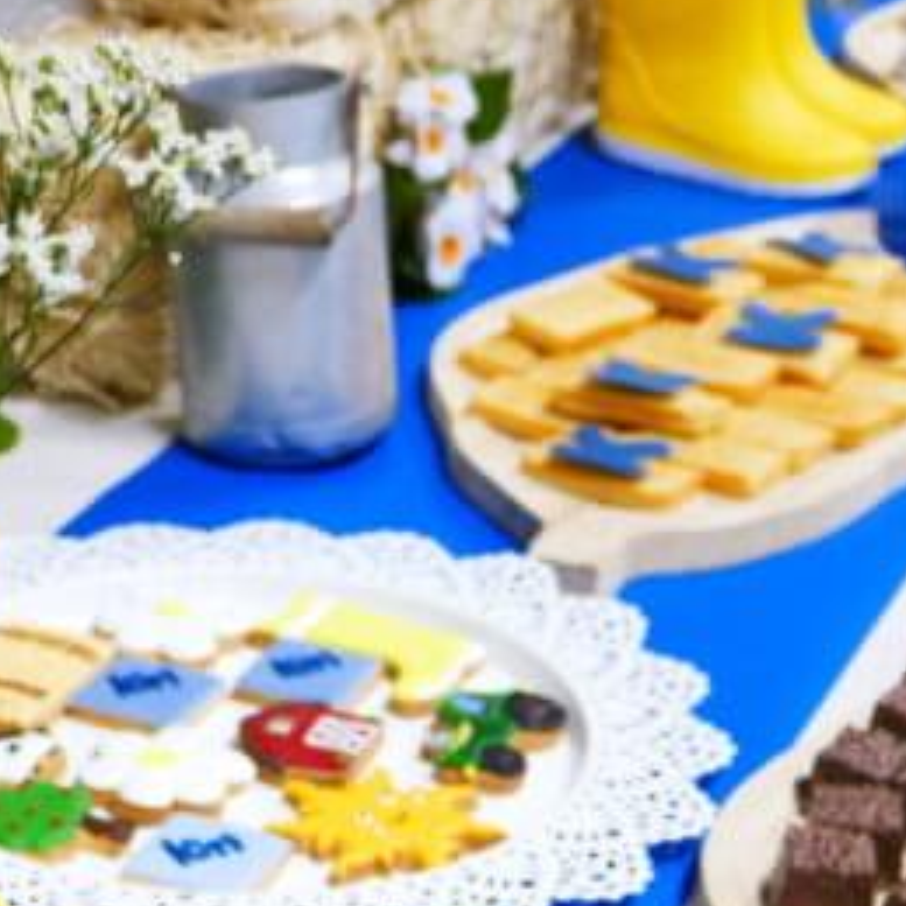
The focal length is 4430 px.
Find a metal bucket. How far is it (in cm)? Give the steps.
Position in the image: (288, 278)
Opposite edges: (285, 463), (292, 64)
Apparent span = sqrt((292 - 285)**2 + (463 - 64)**2) = 399 px
Real span ~ 18.0 cm
Distance from the camera = focal length * real span / apparent span = 4430 * 18.0 / 399 = 199.8 cm
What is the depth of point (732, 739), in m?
1.771
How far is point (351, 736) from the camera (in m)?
1.744
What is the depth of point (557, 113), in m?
2.484
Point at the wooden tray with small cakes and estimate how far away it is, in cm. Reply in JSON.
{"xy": [708, 400], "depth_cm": 202.3}
